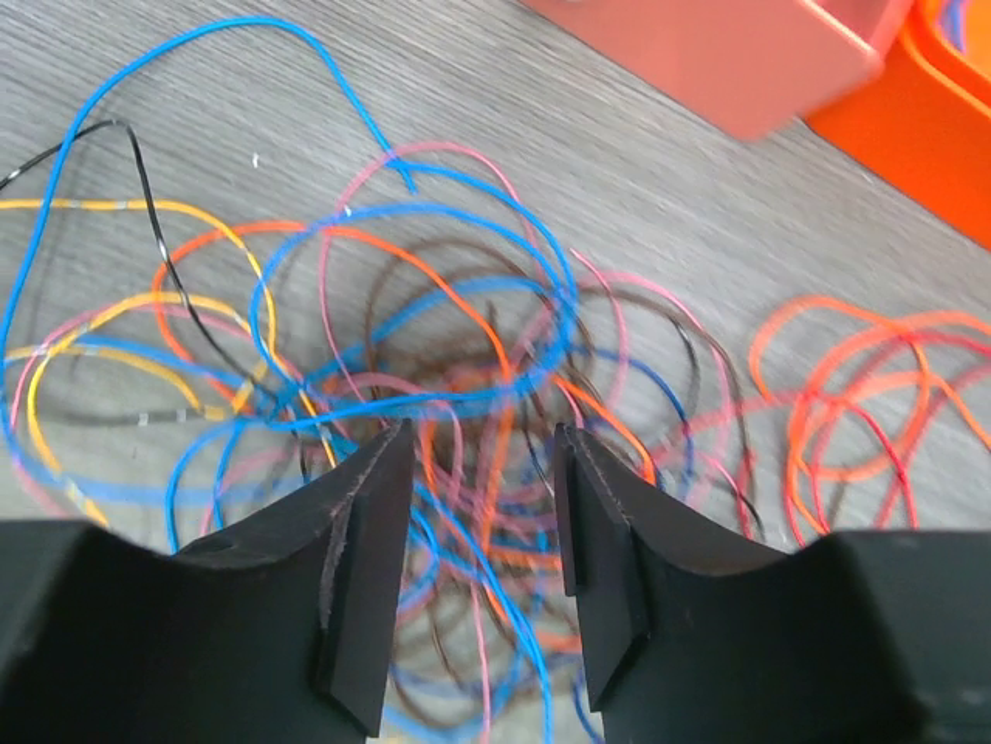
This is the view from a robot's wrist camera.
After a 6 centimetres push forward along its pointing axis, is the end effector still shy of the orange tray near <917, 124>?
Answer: Yes.
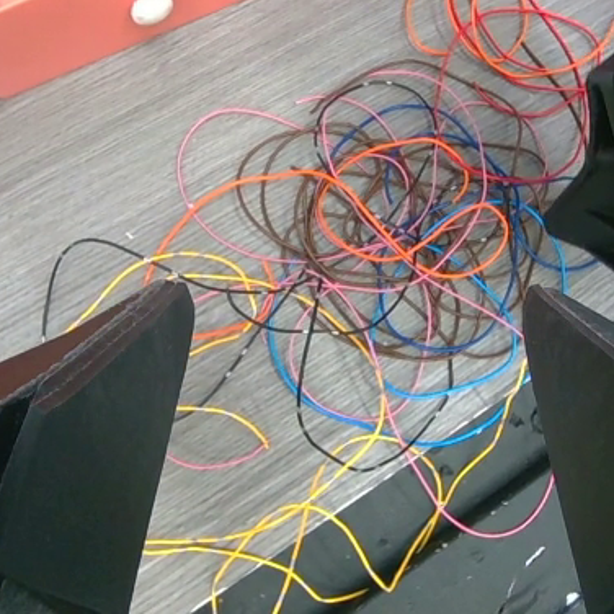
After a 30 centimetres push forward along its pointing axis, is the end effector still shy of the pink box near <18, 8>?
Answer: No.
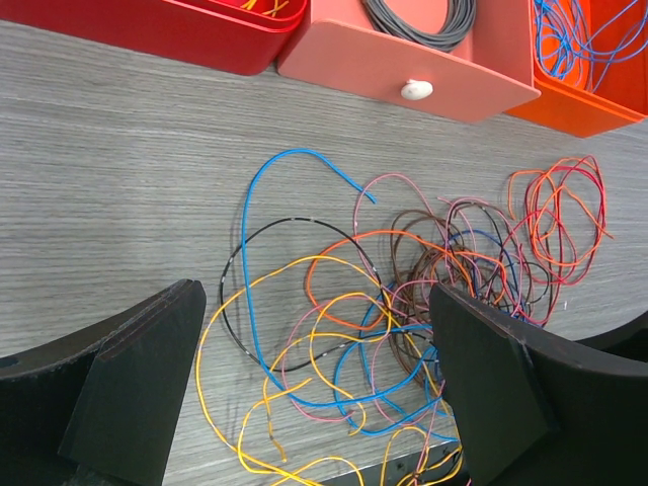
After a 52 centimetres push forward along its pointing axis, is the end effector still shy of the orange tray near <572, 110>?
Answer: No.
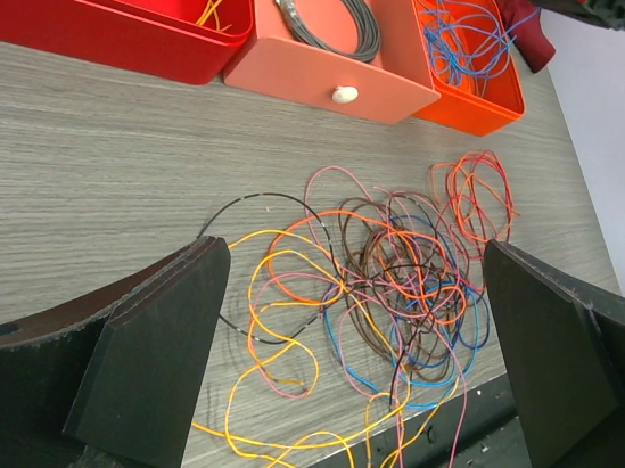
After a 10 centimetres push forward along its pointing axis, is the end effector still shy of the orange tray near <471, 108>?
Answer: Yes.
